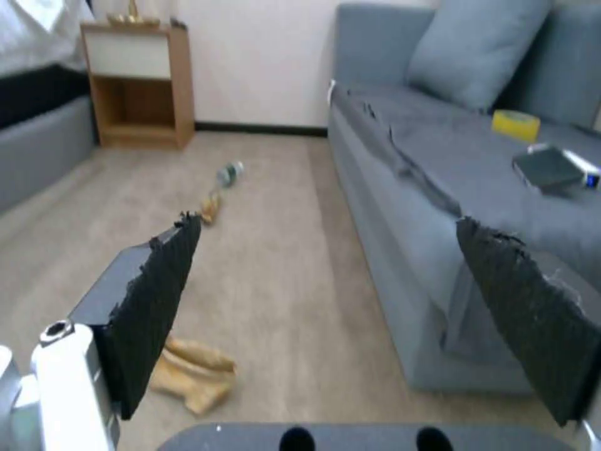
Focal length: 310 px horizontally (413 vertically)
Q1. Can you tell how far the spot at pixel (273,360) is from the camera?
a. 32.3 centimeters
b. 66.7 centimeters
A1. b

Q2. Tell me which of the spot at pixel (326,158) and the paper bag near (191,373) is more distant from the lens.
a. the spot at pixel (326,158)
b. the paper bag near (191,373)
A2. a

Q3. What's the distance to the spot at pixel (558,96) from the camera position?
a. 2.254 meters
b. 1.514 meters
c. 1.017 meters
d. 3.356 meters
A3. c

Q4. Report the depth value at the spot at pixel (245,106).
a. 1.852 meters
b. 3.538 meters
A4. a

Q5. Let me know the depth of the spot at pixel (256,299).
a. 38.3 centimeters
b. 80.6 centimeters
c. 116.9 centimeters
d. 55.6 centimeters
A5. b

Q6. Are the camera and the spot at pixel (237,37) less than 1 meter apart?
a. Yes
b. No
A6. b

